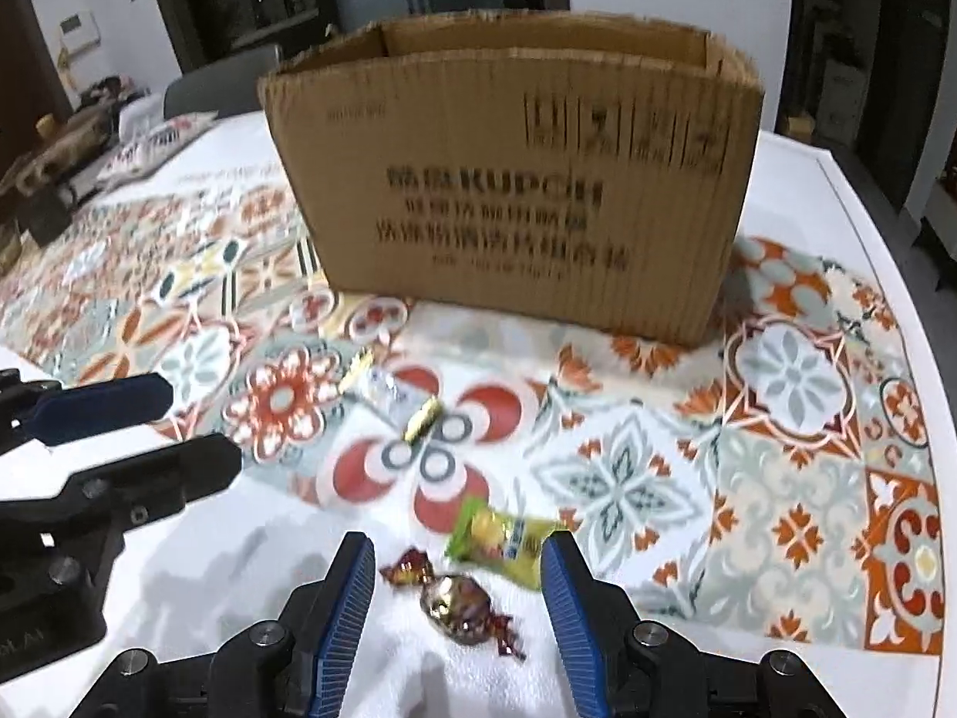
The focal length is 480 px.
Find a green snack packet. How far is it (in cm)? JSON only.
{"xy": [503, 541], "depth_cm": 18.1}
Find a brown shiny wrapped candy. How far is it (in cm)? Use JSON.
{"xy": [458, 606], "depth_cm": 16.6}
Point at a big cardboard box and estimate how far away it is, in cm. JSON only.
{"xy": [511, 168], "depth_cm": 18.7}
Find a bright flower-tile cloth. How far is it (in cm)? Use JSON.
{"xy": [797, 376], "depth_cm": 22.1}
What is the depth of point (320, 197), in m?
0.23
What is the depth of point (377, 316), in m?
0.29
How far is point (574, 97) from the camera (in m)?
0.15
